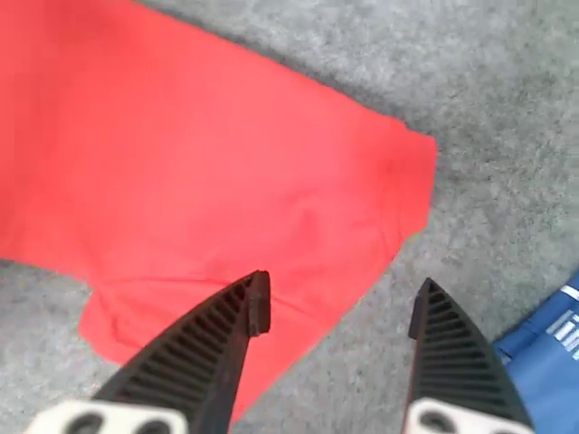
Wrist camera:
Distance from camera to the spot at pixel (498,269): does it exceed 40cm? no
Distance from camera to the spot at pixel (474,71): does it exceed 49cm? no
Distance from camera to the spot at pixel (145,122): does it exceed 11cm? yes
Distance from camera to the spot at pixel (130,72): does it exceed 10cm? yes
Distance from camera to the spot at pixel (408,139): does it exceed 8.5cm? yes
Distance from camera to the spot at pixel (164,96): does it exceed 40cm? no
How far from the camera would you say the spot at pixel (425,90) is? 22.0cm
